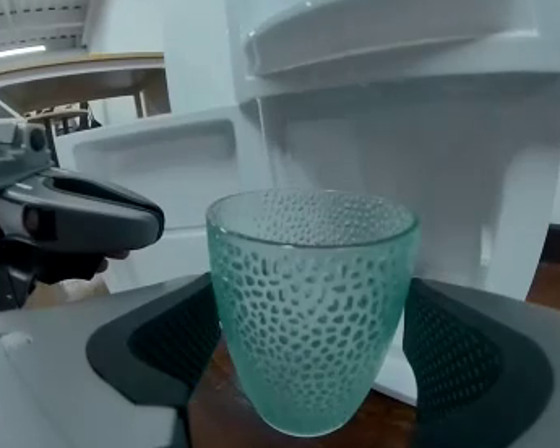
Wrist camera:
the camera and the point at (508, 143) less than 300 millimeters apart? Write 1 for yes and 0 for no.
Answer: 1
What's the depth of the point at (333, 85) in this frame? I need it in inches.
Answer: 6.2 inches
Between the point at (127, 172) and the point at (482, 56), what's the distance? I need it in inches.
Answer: 16.2 inches
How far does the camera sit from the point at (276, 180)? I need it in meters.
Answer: 0.308 meters
